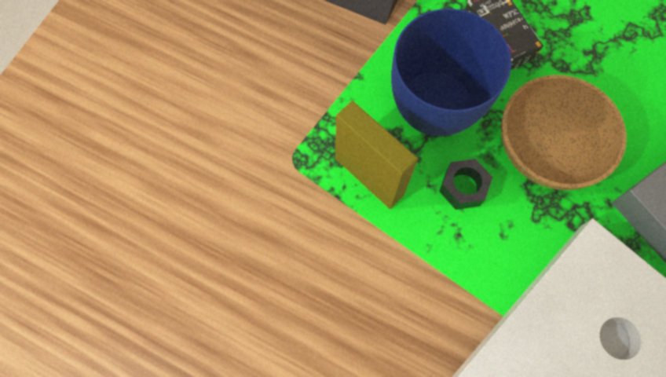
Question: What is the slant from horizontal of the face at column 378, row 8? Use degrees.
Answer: 60 degrees.

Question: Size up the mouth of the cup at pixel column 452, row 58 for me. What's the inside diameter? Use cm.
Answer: 8 cm.

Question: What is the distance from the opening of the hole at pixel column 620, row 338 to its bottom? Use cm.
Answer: 2 cm.

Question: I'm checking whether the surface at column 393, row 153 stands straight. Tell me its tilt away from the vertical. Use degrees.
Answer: 90 degrees.

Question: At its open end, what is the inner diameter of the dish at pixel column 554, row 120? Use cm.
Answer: 8 cm.

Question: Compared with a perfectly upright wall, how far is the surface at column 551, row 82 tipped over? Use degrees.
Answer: 11 degrees.

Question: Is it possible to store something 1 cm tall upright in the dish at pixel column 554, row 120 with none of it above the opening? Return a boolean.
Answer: True

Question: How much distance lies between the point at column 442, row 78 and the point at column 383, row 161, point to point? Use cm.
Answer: 13 cm.

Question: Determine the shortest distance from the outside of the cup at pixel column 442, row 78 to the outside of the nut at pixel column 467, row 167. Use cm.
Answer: 2 cm.

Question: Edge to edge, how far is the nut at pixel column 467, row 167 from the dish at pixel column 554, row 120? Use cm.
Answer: 2 cm.

